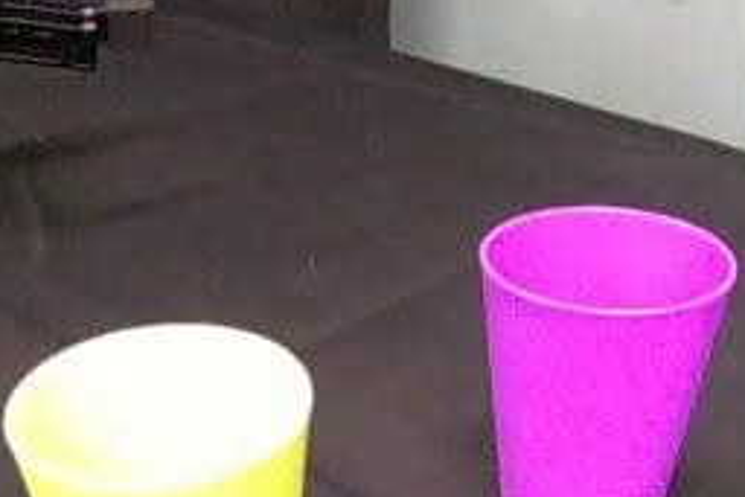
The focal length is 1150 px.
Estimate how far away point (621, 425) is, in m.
0.284
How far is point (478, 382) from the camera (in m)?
0.395
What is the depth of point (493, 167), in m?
0.564
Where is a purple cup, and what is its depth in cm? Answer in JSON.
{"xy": [560, 265], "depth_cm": 32.4}
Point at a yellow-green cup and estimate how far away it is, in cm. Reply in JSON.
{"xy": [158, 440], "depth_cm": 26.8}
